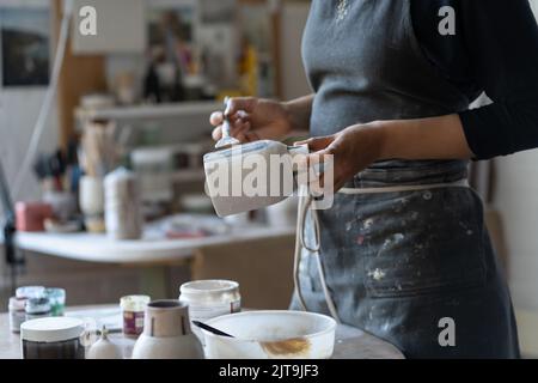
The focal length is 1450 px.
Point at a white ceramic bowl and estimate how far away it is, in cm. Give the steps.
Pixel: (271, 335)
Endpoints: (205, 338), (334, 334)
Apparent span = sqrt((334 - 205)^2 + (338 - 334)^2) = 129 px
True span ≈ 20.4 cm
Depth = focal length * true span / apparent span = 1450 * 20.4 / 129 = 229.3 cm
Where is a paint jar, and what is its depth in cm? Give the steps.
Pixel: (53, 339)
Endpoints: (20, 339), (81, 336)
Apparent span = sqrt((81 - 20)^2 + (339 - 336)^2) = 61 px
True span ≈ 9.3 cm
Depth = focal length * true span / apparent span = 1450 * 9.3 / 61 = 221.1 cm
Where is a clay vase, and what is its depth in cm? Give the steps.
Pixel: (167, 333)
Endpoints: (146, 306), (188, 358)
Apparent span = sqrt((188 - 146)^2 + (358 - 306)^2) = 67 px
True span ≈ 9.5 cm
Depth = focal length * true span / apparent span = 1450 * 9.5 / 67 = 205.6 cm
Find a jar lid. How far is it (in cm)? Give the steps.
Pixel: (52, 329)
Endpoints: (20, 332), (83, 327)
Apparent span = sqrt((83 - 20)^2 + (332 - 327)^2) = 63 px
True span ≈ 9.5 cm
Depth = focal length * true span / apparent span = 1450 * 9.5 / 63 = 218.7 cm
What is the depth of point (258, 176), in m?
2.177
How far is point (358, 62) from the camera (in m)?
2.446
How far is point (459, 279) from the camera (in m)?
2.407
